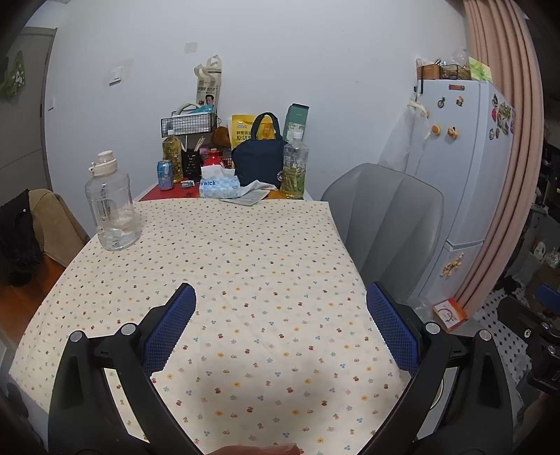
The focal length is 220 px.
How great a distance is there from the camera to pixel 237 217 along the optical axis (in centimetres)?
60.3

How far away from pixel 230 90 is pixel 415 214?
989 mm

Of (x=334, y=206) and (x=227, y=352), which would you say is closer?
(x=227, y=352)

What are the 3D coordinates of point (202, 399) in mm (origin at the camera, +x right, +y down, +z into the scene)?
(-94, 211, 183)

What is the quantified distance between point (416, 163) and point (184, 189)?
120.2cm

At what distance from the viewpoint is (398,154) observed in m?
1.114

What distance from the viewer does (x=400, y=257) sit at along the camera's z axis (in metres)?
0.607

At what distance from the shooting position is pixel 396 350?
2.81 inches

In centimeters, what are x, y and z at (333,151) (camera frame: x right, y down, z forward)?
(30.0, -40.4, 112.7)

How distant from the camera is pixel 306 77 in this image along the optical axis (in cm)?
91.8

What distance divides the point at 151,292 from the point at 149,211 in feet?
1.216

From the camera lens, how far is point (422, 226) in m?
0.542

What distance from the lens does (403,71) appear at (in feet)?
2.942

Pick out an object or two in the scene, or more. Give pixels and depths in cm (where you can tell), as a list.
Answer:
- blue bag (260,161): 77.6 cm
- tissue pack (218,185): 68.8 cm
- can (165,175): 73.9 cm
- big clear water jug (112,207)

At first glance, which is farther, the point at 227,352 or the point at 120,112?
the point at 120,112

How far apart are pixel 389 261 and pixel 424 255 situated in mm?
162

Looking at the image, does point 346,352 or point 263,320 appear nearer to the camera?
point 346,352

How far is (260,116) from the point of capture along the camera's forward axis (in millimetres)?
775
